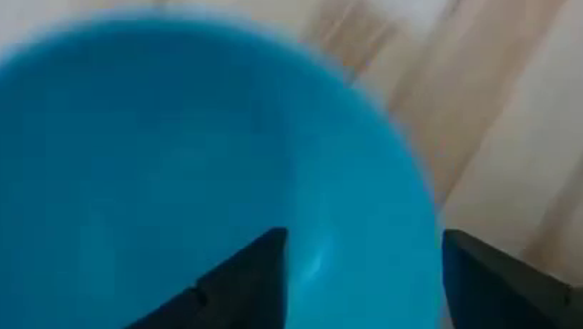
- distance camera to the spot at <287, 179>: 19.1 cm
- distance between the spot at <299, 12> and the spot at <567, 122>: 12.1 cm
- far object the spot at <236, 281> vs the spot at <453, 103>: the spot at <453, 103>
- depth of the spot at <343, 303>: 17.1 cm
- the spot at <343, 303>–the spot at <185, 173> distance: 8.2 cm
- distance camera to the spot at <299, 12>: 18.1 cm
